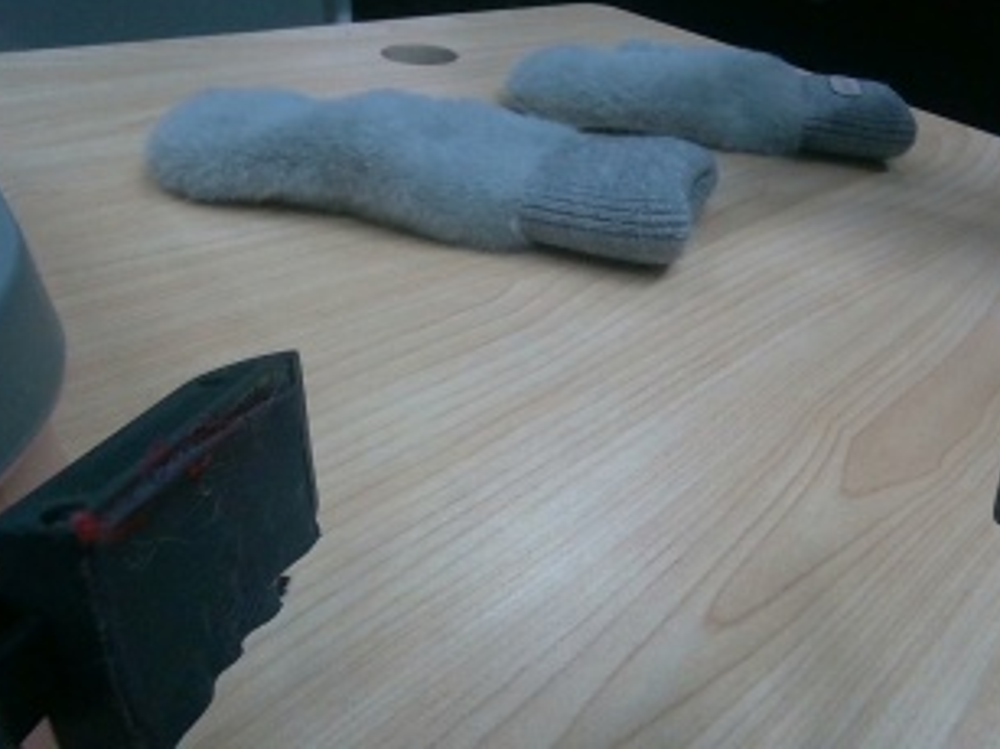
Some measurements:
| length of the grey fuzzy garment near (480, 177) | 21.5 cm |
